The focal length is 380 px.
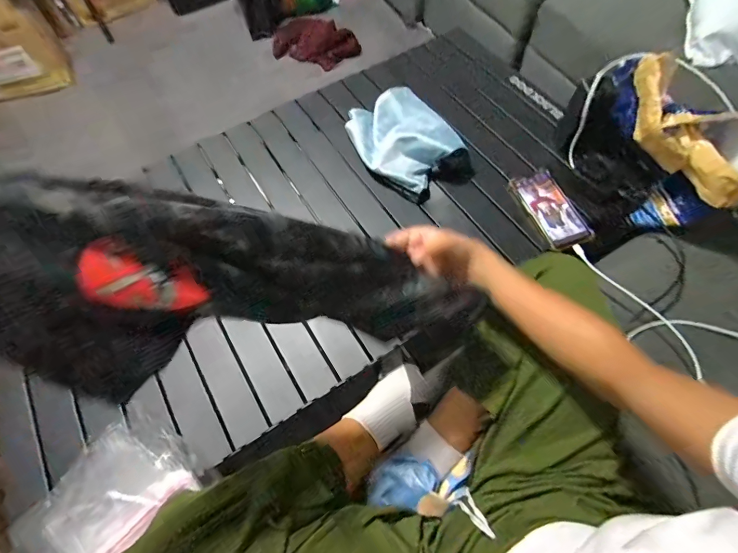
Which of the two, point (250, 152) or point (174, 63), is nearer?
point (250, 152)

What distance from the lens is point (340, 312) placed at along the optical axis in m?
0.357

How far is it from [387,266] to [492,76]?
2.294 ft

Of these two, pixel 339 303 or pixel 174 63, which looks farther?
pixel 174 63

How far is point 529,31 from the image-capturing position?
1185 millimetres

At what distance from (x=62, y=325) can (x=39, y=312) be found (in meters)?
0.016

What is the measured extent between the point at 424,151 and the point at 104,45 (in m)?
1.977

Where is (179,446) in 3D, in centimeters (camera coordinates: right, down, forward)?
(-26.7, 23.9, 53.4)

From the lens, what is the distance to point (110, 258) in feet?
0.742

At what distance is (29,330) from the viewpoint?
0.233 m

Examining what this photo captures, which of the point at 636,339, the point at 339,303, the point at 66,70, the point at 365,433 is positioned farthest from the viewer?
the point at 66,70

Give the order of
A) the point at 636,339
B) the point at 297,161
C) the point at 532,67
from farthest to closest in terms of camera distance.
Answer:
the point at 532,67
the point at 297,161
the point at 636,339

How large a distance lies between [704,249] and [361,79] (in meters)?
0.761

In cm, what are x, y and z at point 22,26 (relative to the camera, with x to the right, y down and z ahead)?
(-122.6, -88.3, 134.0)

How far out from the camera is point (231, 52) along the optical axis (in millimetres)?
1868

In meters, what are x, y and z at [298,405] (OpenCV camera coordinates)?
(-0.106, 0.192, 0.565)

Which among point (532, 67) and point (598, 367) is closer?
point (598, 367)

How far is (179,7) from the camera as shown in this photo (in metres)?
1.766

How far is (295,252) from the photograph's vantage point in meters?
0.318

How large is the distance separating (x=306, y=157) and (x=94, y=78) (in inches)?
71.36

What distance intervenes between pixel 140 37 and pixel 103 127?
0.988 metres

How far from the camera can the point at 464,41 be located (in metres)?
0.891

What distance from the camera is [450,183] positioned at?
73.1cm
